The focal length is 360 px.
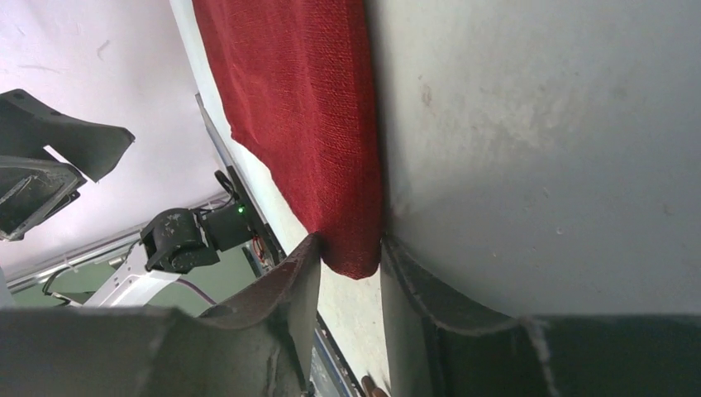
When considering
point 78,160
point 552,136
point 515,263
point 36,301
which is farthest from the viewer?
point 36,301

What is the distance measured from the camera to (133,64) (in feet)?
2.007

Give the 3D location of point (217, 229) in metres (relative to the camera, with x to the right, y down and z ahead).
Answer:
(-0.199, 0.045, 0.522)

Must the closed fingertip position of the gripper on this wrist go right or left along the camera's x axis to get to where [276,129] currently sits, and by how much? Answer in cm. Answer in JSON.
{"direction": "left", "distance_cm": 4.5}

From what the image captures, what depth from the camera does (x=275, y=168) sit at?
0.248m

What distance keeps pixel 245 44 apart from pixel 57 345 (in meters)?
0.200

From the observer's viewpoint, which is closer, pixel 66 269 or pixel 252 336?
pixel 252 336

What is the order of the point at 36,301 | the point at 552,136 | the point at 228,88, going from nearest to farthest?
the point at 552,136 < the point at 228,88 < the point at 36,301

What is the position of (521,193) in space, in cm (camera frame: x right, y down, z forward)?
(3.7, -0.1, 7.9)

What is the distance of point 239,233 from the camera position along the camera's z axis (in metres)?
0.531

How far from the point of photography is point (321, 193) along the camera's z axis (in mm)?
145

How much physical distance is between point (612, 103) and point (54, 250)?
100.3cm

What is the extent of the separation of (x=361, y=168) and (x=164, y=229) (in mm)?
456

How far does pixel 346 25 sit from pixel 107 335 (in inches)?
3.88

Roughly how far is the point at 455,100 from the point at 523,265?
43 millimetres

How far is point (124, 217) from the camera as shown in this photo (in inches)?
31.87

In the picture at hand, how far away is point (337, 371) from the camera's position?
0.424m

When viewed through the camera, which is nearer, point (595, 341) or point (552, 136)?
point (595, 341)

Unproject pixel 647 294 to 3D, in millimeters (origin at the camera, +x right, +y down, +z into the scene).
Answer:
(52, 17, 62)

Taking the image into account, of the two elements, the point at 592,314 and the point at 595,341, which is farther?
the point at 592,314

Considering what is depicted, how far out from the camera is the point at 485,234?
9.5cm

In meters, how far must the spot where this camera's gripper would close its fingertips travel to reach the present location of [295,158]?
0.073

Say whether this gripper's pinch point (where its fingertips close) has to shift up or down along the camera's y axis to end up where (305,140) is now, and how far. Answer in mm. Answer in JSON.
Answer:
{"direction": "up", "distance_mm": 45}

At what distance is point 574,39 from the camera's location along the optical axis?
0.057m

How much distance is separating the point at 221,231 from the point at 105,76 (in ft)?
1.157

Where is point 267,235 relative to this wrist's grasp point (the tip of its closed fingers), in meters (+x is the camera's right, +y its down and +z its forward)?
(-0.120, 0.035, 0.355)

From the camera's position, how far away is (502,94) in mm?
73
